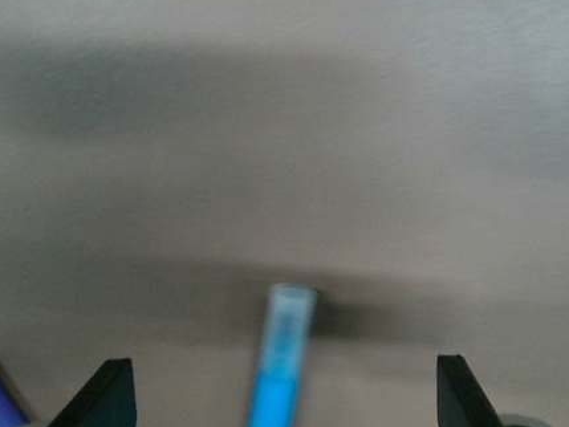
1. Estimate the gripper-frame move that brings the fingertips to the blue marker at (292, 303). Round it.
0.00 metres right, 0.01 metres up and 0.03 metres forward in the gripper frame.
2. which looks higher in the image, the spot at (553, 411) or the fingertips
In the image, the fingertips appear higher than the spot at (553, 411).
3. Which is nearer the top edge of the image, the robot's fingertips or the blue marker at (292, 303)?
The blue marker at (292, 303) is closer to the top edge than the robot's fingertips.
